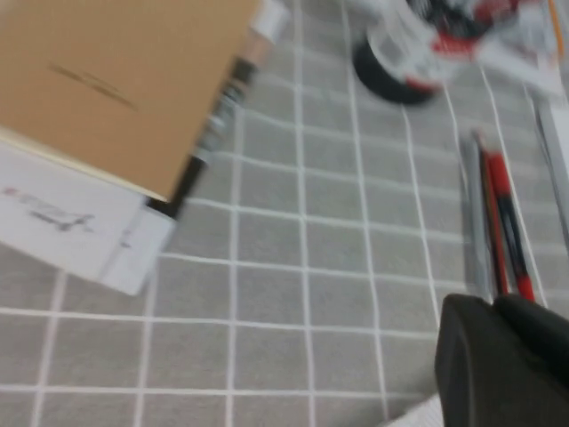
Q1. Could you estimate how far the holder at [396, 71] is from the camera? Round it.
A1. 0.41 m

Q2. Could you estimate how far the point at [325, 312] is from the camera? Round it.
A2. 0.34 m

Q3. Could you estimate how far the grey pen at [476, 229] is from the camera? Round it.
A3. 0.40 m

Q4. Could you estimate how far the point at [163, 111] is from the camera? Round it.
A4. 0.35 m

Q5. Could you estimate how far the point at [375, 109] is from the camera? Round it.
A5. 0.43 m

Q6. Could you estimate how far the point at [567, 91] is from the camera? Round it.
A6. 0.52 m

Q7. the depth at the point at [272, 34]? Round it.
A7. 0.43 m

Q8. For this image, determine the depth of the point at [402, 124]. Round it.
A8. 0.43 m

